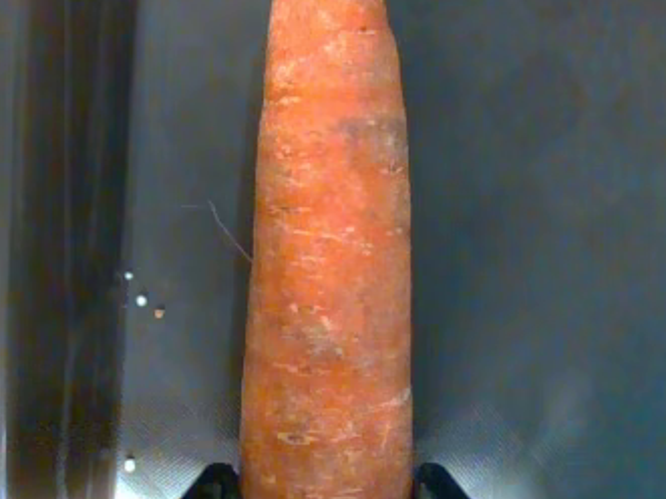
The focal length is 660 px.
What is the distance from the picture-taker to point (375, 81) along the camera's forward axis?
81mm

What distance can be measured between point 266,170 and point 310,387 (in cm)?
2.7

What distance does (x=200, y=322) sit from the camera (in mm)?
96

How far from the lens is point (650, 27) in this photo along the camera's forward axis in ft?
0.300

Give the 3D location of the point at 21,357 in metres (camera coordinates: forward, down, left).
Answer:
(0.090, 0.015, 0.044)

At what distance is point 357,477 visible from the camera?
0.257 feet

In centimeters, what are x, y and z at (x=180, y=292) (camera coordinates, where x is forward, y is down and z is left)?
(9.5, 0.6, 2.2)

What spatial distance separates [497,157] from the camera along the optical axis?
9.4 cm

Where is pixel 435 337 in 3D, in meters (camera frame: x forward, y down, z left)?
(0.098, 0.013, -0.015)

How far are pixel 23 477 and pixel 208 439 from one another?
0.088 feet

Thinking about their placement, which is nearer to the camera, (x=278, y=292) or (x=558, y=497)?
(x=278, y=292)

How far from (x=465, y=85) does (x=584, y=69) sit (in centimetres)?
1.7

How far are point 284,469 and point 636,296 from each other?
0.059 m

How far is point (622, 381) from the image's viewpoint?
0.332 feet

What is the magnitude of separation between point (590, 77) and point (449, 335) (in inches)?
1.64

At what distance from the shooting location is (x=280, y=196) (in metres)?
0.081

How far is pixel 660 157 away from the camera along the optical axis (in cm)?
9.5

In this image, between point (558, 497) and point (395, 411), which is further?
point (558, 497)

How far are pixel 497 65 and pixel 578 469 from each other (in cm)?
6.4

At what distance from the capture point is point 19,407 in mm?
90
